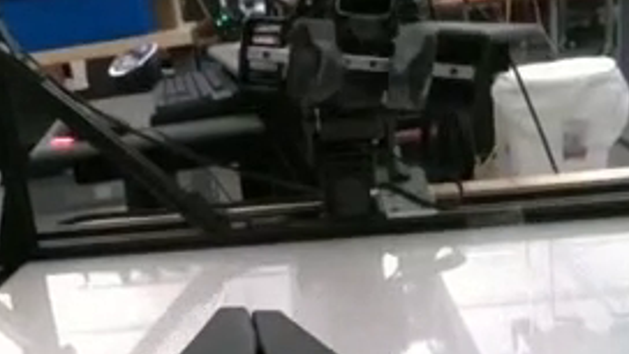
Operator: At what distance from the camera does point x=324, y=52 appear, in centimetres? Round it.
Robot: 58
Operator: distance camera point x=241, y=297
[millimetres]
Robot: 647
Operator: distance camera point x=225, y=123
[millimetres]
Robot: 1396
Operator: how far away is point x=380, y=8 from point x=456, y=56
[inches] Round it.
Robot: 3
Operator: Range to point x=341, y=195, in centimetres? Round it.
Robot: 78
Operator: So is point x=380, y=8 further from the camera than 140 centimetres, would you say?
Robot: No.
